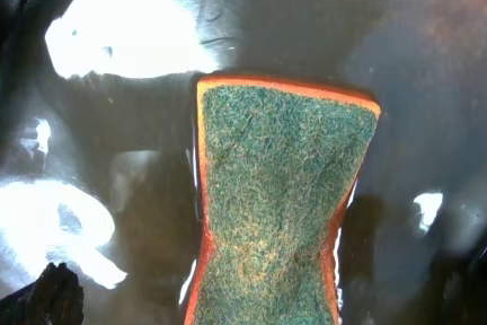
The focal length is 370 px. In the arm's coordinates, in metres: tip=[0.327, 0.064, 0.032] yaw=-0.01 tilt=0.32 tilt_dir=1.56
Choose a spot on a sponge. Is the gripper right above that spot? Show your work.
Sponge: pixel (288, 130)
Where the gripper would land: (260, 248)
Gap right in the image ≈ 0.009 m
Gap up in the image ≈ 0.040 m
Image right, in the arm's axes = (cos(yaw), sin(yaw)) = (cos(-0.01), sin(-0.01)) = (1.000, -0.010)
Image up, in the arm's axes = (-sin(yaw), cos(yaw)) = (0.010, 1.000)
Move = gap right · image right + gap up · image up = 0.009 · (1.000, -0.010) + 0.040 · (0.010, 1.000) = (0.009, 0.040) m
Target = tip + move = (0.327, 0.064) + (0.009, 0.040) = (0.336, 0.104) m
Distance to move = √(0.009² + 0.040²) = 0.041 m
Lined up (within 0.02 m)? 0.041 ≥ 0.02, so no
